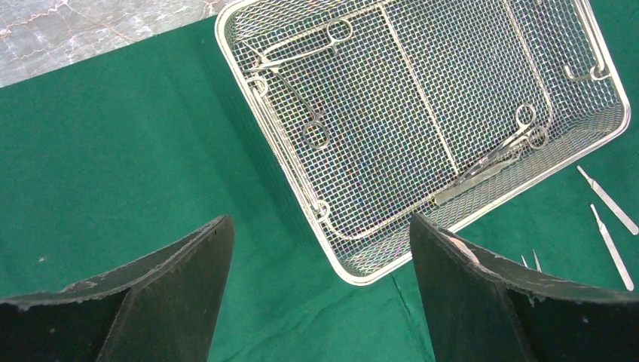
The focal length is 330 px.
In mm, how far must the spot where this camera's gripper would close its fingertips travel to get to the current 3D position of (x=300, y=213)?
179

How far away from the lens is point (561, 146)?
0.36 m

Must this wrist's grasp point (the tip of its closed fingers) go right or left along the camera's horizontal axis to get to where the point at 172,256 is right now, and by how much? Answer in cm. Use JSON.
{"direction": "left", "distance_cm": 4.3}

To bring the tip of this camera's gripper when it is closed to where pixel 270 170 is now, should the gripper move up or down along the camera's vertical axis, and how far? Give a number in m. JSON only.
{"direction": "up", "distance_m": 0.030}

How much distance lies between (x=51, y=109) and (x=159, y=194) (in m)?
0.12

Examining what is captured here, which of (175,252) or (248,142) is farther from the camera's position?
(248,142)

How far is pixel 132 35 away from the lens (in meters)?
0.30

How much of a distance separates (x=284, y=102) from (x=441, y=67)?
0.598 ft

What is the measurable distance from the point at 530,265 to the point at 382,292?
0.611 feet

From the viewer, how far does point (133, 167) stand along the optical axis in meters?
0.29

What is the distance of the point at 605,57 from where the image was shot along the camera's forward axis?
1.060 ft

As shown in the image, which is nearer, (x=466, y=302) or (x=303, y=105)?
(x=466, y=302)

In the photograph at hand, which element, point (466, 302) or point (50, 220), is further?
point (50, 220)

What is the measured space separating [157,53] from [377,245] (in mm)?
281

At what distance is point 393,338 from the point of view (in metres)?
0.34

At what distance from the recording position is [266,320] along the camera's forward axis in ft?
1.04

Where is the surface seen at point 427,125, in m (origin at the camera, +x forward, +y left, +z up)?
(0.357, -0.113, 0.062)

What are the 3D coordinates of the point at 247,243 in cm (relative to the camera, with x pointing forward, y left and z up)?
(31.4, 7.4, -6.0)

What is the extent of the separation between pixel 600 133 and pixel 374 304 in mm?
299

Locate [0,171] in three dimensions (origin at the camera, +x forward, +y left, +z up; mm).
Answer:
(274, 275, 9)

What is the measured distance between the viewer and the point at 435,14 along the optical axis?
360 millimetres

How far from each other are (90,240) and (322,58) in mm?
276

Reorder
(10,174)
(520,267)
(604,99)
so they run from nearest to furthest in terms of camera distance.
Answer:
(520,267), (10,174), (604,99)

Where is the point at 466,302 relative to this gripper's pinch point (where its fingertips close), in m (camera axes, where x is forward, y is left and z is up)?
(-0.060, -0.041, -0.015)

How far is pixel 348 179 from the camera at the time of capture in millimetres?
337

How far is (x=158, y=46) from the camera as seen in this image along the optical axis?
0.30 metres

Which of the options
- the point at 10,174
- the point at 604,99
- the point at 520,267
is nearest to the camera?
the point at 520,267
